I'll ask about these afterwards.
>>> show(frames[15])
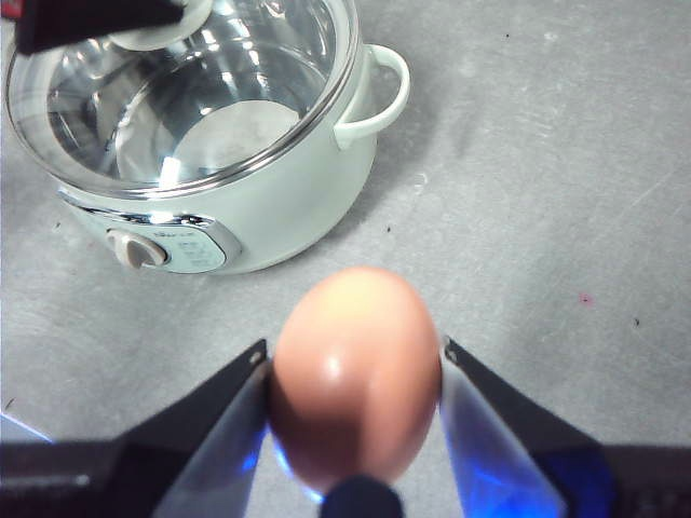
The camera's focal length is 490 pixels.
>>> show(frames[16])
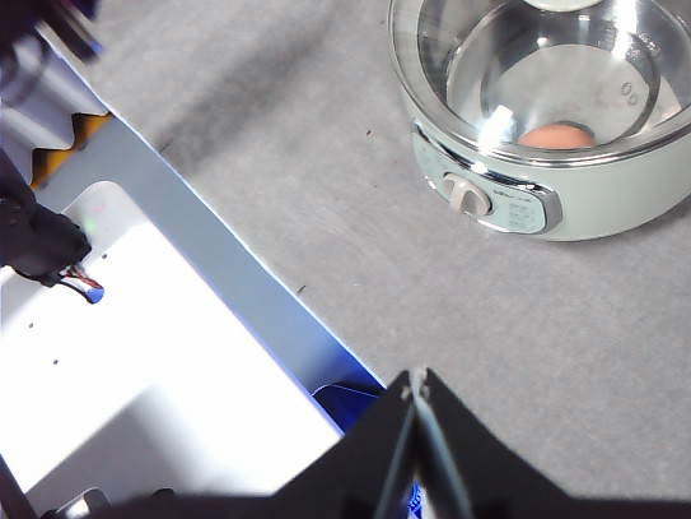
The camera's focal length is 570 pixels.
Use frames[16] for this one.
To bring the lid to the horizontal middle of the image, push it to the left.
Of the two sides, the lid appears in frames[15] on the left.
